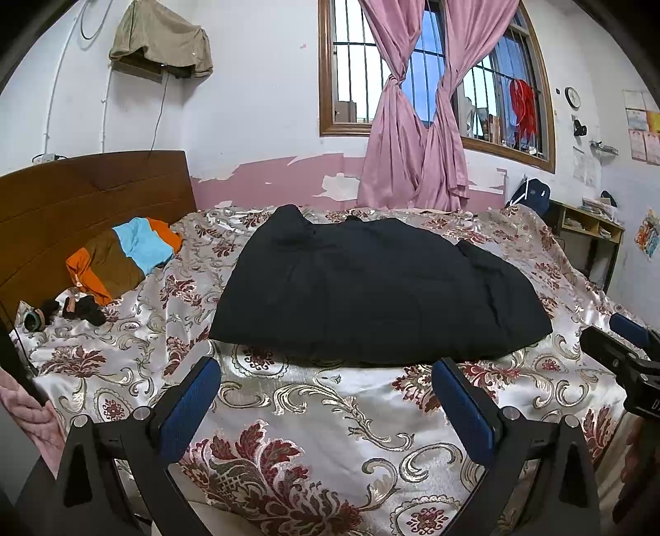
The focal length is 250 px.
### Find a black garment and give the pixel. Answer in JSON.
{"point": [371, 297]}

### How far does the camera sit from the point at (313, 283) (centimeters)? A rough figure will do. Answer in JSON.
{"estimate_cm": 33}

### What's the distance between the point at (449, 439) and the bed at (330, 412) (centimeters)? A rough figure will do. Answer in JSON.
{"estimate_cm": 15}

